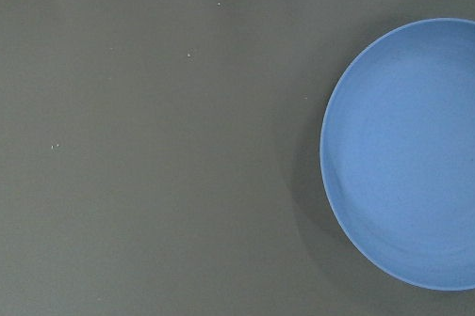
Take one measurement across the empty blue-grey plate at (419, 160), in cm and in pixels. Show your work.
Real span: about 21.2 cm
Edge pixels: (411, 23), (411, 284)
Apparent span = 284 - 23 = 261 px
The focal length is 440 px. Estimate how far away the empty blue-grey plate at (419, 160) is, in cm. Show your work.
Distance from the camera = focal length * real span / apparent span = 440 * 21.2 / 261 = 35.7 cm
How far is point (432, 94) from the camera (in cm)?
37.6
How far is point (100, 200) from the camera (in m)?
0.359
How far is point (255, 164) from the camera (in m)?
0.371
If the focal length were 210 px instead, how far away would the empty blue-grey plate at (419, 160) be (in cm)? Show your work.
Distance from the camera = focal length * real span / apparent span = 210 * 21.2 / 261 = 17.1 cm
